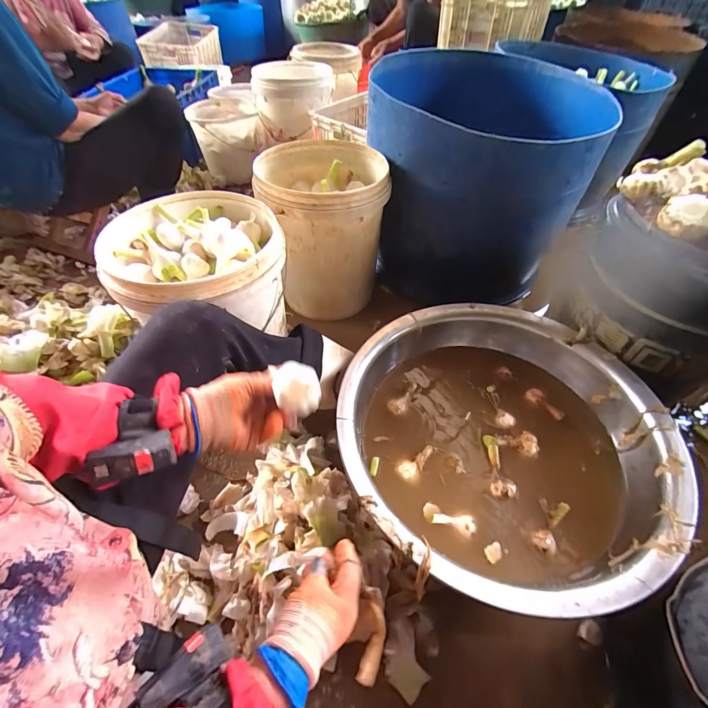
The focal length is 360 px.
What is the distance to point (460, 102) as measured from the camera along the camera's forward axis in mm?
1179

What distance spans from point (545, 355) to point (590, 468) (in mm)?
241

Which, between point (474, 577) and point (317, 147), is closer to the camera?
point (474, 577)

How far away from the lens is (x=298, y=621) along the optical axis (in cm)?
33.8

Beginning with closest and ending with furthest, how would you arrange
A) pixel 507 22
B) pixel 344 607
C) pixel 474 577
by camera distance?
1. pixel 344 607
2. pixel 474 577
3. pixel 507 22

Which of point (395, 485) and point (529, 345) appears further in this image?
point (529, 345)

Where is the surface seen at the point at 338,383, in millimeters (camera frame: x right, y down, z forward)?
(-31, 59, 723)

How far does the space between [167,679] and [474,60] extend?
1501 millimetres

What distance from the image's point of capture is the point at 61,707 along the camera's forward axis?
22.0 centimetres

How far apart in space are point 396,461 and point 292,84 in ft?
4.521

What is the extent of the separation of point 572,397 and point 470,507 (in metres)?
0.346

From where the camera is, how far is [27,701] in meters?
0.203

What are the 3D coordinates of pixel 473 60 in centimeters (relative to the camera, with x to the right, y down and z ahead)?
(36.4, -89.0, 110.0)

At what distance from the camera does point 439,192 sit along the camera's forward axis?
2.916ft

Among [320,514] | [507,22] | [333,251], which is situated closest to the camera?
[320,514]

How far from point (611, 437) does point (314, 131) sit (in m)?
1.412

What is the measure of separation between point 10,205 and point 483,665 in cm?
156.1

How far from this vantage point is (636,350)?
70.8cm

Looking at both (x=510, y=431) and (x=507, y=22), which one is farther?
(x=507, y=22)

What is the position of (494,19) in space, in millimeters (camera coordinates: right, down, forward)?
(579, -1382, 1497)

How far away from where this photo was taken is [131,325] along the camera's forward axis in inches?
33.32

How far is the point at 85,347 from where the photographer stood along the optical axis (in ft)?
2.700

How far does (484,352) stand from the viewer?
0.845 metres
